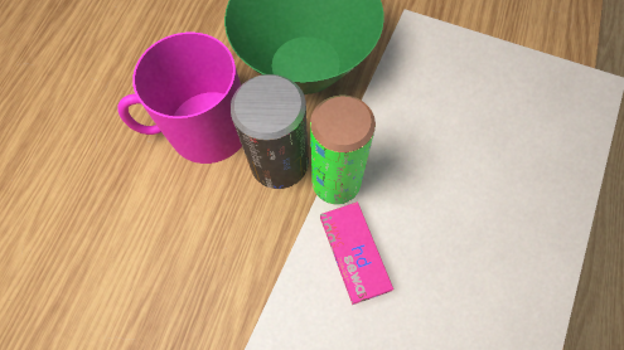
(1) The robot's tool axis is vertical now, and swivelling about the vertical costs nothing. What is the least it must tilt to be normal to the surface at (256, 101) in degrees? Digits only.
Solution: 0
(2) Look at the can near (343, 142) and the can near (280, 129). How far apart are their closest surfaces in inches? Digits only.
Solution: 0.3
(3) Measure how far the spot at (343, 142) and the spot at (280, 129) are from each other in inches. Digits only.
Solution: 2.2
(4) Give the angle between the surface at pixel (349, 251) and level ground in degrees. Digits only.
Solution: 0
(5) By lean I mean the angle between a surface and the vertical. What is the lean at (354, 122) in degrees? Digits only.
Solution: 90
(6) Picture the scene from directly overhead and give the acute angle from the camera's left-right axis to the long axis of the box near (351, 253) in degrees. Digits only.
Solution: 71
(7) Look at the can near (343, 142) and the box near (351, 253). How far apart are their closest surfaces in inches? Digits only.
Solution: 0.2
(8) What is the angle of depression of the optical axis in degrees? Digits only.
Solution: 67
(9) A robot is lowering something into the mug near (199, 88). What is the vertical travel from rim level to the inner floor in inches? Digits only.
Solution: 3.9
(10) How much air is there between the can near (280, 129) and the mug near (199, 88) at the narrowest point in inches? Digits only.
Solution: 0.6
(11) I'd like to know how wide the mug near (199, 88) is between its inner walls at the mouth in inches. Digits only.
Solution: 3.7
